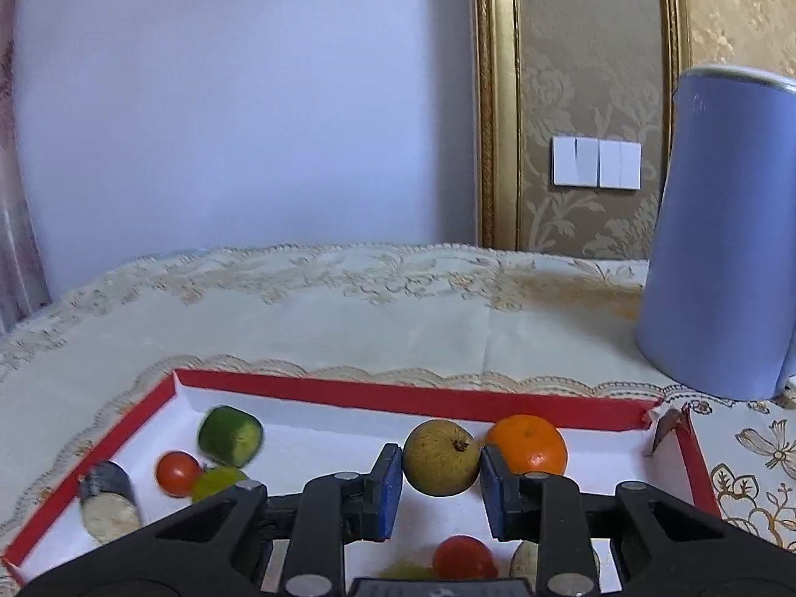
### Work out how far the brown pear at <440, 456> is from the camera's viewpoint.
12.6 cm

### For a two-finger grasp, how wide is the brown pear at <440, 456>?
2.2 cm

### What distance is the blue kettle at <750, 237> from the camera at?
23.1 cm

